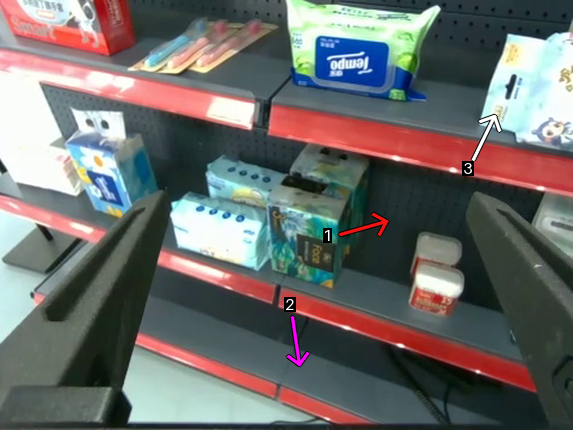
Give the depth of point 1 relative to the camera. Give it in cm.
Around 89.1 centimeters.
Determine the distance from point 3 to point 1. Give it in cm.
I'd say 45.0 centimeters.
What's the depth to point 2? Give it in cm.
Point 2 sits about 100.7 centimeters away.
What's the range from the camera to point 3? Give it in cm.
About 46.1 centimeters from the camera.
